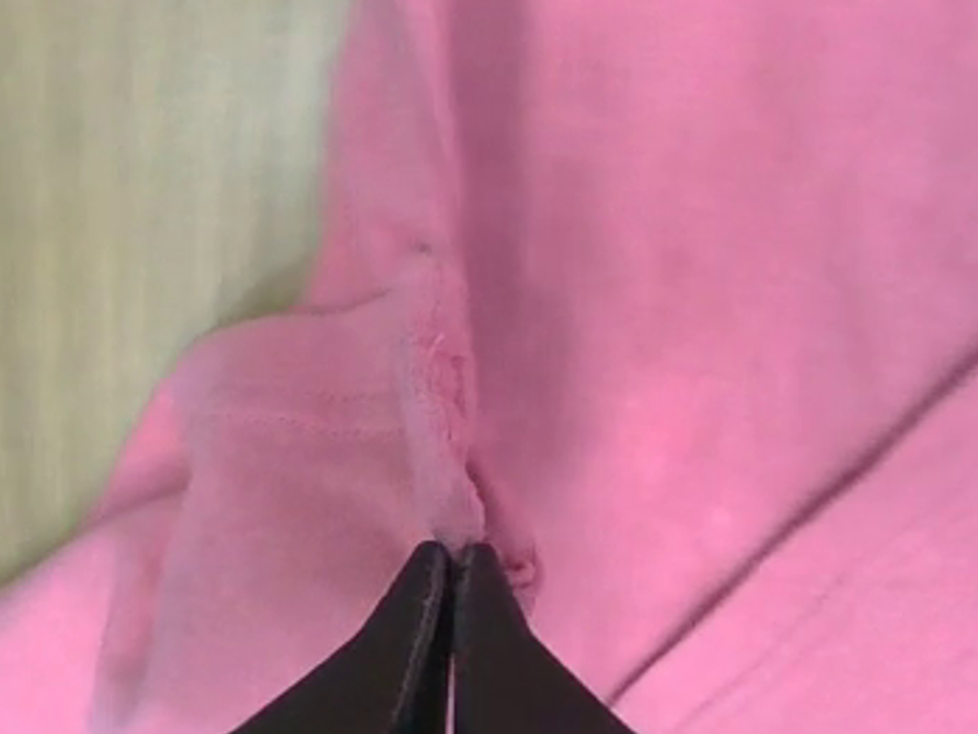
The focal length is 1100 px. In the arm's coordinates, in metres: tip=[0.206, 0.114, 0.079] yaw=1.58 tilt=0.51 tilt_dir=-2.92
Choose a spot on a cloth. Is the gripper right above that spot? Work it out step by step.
Cloth: at (861, 152)
Going straight down, the gripper lands at: (504, 404)
Error right in the picture ≈ 0.060 m
Error up in the picture ≈ 0.046 m
Picture right, in the arm's axes = (cos(yaw), sin(yaw)) = (cos(1.58), sin(1.58)) = (-0.009, 1.000)
Picture up, in the arm's axes = (-sin(yaw), cos(yaw)) = (-1.000, -0.009)
Move = error right × picture right + error up × picture up = 0.060 × (-0.009, 1.000) + 0.046 × (-1.000, -0.009) = (-0.047, 0.060) m
New position = tip + move = (0.206, 0.114) + (-0.047, 0.060) = (0.159, 0.174) m
Length of the move = √((-0.047)² + 0.060²) = 0.076 m
Lined up (within 0.02 m)? 0.076 ≥ 0.02, so no
